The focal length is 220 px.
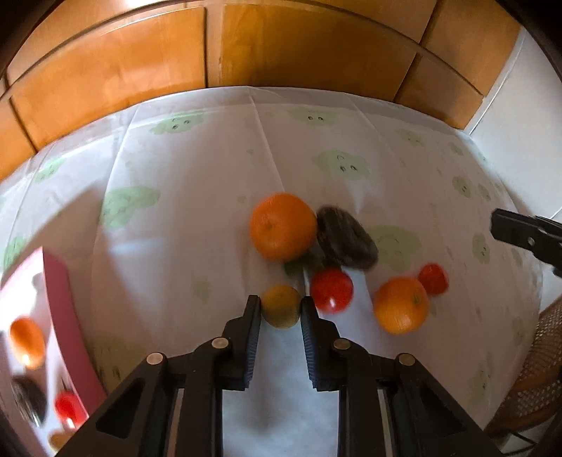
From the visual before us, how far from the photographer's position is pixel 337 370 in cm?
6.8

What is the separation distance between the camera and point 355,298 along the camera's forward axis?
0.141 m

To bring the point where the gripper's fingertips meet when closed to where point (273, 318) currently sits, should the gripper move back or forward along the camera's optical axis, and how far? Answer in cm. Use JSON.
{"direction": "back", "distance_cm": 2.2}

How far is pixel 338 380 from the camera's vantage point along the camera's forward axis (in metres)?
0.064

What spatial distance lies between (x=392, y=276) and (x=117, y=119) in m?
0.376

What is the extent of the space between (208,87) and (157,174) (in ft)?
0.689

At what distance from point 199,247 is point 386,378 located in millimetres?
130

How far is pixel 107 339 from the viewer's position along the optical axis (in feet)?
0.320

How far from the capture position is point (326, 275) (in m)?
0.122

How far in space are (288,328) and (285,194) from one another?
0.268 feet

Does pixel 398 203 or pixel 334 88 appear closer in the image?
pixel 398 203

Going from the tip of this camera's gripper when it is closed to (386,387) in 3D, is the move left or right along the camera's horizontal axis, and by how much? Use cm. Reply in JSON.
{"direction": "right", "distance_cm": 4.1}

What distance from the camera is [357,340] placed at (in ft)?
0.415

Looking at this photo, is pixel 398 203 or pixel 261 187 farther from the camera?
pixel 398 203

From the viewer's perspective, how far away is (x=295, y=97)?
10.22 inches

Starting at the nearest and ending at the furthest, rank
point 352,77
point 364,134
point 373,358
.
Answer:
point 373,358 < point 364,134 < point 352,77

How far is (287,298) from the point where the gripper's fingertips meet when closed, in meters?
0.022

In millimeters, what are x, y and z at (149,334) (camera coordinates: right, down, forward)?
(-80, 55, 107)

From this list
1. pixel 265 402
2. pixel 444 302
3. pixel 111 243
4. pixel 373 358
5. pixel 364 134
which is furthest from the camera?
pixel 364 134

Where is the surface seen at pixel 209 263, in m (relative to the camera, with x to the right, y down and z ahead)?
(-0.046, 0.012, 0.135)

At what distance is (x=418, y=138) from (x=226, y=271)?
14.76 inches

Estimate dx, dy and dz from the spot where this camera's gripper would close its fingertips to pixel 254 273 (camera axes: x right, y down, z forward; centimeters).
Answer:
(-1.5, -1.6, 0.6)

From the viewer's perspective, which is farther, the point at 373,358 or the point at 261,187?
the point at 261,187

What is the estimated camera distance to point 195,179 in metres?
0.165

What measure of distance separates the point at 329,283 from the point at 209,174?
0.426 feet

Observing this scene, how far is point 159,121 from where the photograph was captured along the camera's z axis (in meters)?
0.198

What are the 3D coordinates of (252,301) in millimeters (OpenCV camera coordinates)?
(-14, 29, 109)
